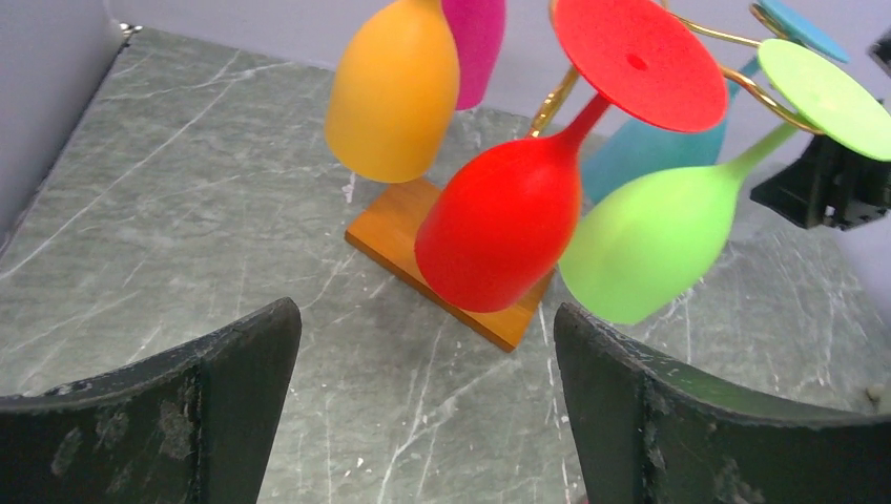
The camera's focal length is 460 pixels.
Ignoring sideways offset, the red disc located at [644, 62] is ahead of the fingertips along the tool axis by 8 cm.
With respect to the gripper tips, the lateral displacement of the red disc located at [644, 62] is 8 cm to the right.
